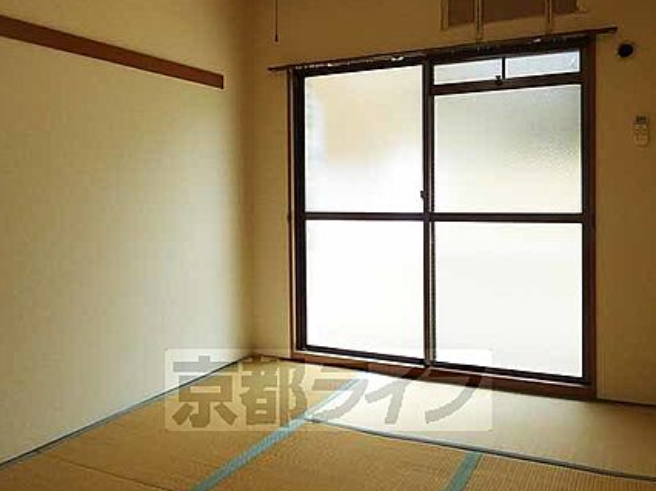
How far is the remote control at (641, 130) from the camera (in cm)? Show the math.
Opposite edges: (641, 115), (642, 146)
Real size across the line of sight ≈ 15.9 cm
Apparent size = √((642 − 641)² + (146 − 115)²) = 31 px
Focal length ≈ 530 px
Distance = focal length × real size / apparent size = 530 × 15.9 / 31 = 271.8 cm
